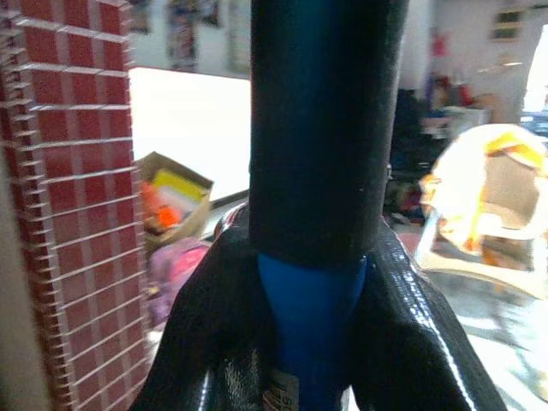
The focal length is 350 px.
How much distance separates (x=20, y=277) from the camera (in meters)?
0.593

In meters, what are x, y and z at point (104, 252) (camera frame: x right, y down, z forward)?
(-0.300, 0.090, 0.602)

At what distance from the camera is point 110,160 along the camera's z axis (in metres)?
0.583

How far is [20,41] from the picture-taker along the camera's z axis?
44.3 cm

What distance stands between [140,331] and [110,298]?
123 millimetres

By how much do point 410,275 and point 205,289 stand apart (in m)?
0.036

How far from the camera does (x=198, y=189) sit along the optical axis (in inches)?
45.90

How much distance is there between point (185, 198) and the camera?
3.803 feet

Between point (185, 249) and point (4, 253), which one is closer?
point (4, 253)

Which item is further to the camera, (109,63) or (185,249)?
(185,249)

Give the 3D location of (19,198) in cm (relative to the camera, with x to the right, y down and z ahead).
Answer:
(-37.1, -0.3, 49.8)

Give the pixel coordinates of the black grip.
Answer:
[321,128]

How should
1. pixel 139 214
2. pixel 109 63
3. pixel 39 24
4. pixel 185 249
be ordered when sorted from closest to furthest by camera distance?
pixel 39 24, pixel 109 63, pixel 139 214, pixel 185 249

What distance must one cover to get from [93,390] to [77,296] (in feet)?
0.656

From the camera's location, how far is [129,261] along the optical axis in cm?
65.3

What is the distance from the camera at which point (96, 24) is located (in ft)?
1.709

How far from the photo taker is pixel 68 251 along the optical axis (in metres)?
0.548

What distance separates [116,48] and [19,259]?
1.237 feet
